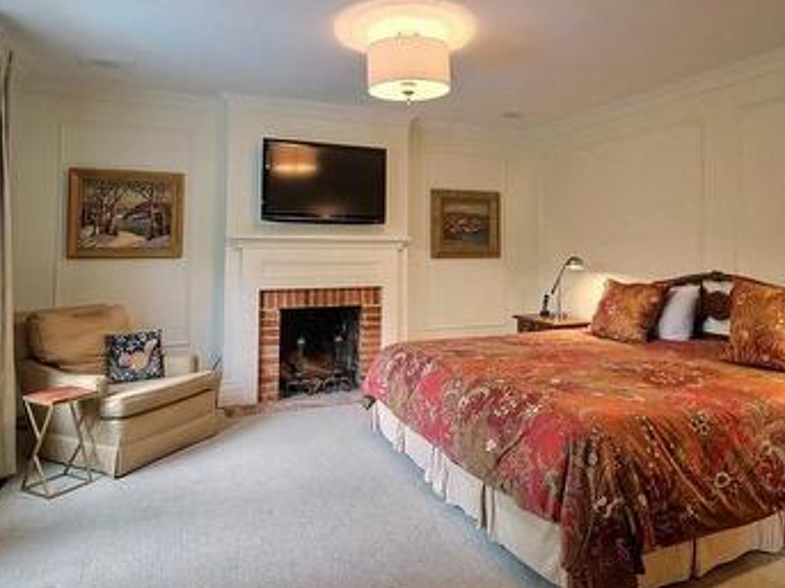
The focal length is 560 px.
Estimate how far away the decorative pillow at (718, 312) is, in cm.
372.3
